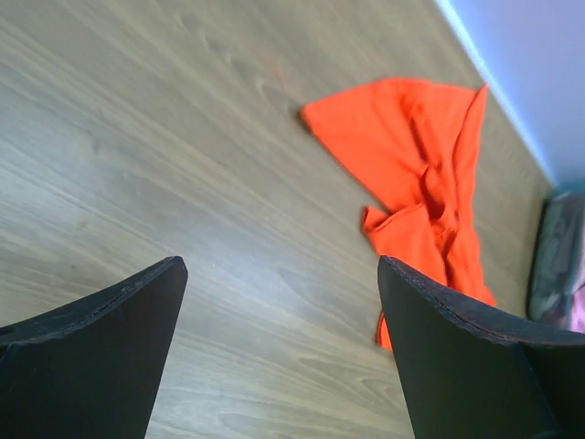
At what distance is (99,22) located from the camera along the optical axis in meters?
0.254

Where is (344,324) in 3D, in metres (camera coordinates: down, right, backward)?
(0.109, 0.054, -0.391)

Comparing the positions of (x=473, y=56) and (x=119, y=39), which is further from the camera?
(x=473, y=56)

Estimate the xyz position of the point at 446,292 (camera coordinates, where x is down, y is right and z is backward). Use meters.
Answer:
(0.019, 0.043, -0.101)

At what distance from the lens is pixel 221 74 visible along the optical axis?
1.015 feet

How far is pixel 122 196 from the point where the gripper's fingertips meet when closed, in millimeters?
170

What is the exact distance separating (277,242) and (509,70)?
1.696 feet

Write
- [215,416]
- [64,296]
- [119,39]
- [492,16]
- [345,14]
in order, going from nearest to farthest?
[64,296]
[119,39]
[215,416]
[345,14]
[492,16]

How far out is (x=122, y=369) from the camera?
97 millimetres

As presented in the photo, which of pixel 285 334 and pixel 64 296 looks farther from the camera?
pixel 285 334

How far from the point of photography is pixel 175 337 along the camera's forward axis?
0.284 metres

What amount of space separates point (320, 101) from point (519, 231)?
1.635 ft

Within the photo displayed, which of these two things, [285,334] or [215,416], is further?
[285,334]

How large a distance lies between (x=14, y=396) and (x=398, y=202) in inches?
16.54

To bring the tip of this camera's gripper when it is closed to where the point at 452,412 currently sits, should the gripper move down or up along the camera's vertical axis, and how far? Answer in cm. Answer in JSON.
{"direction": "down", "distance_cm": 2.8}

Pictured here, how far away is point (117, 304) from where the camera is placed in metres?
0.095

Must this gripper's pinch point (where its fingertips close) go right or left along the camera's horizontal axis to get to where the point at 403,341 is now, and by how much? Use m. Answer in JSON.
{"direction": "right", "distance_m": 0.042}

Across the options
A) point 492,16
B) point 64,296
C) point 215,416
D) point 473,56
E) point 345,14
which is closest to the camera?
point 64,296

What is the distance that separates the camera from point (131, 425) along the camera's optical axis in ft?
0.337

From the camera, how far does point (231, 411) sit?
31.1 cm

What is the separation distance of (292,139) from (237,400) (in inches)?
9.72

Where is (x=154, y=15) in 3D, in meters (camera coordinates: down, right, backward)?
(-0.164, -0.110, -0.277)

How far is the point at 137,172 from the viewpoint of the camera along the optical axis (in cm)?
26.8

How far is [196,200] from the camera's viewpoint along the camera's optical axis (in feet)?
0.968

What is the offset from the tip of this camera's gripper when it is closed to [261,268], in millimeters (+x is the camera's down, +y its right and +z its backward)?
(24, -25, -181)

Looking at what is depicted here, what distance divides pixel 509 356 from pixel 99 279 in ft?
0.855

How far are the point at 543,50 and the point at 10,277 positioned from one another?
0.698m
